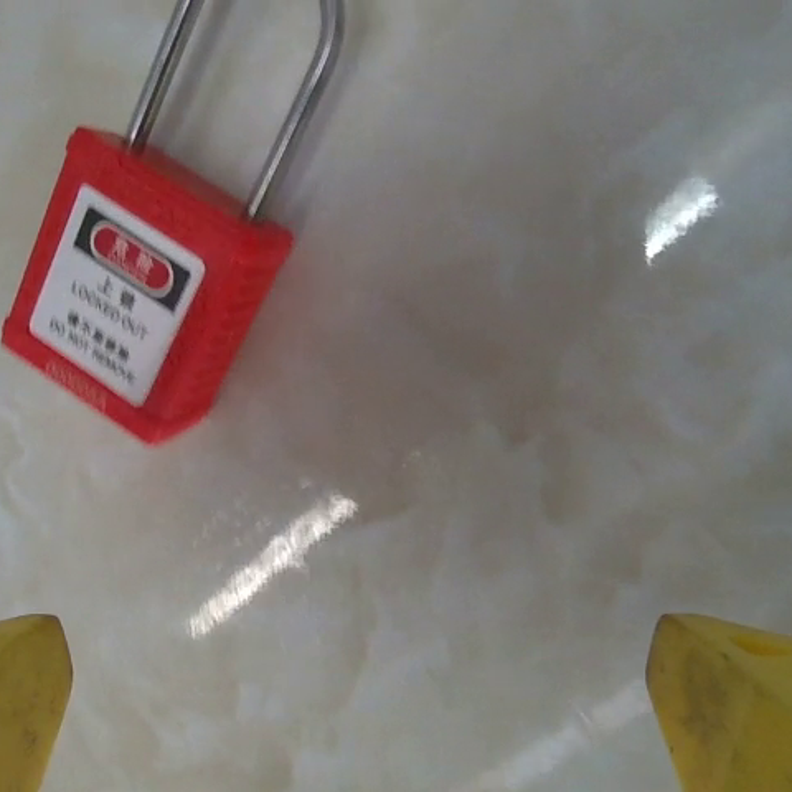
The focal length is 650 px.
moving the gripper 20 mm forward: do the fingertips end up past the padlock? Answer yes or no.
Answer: No.
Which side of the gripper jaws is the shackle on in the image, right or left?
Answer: left
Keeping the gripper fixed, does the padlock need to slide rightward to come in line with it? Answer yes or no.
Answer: Yes.
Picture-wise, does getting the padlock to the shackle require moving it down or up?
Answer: up
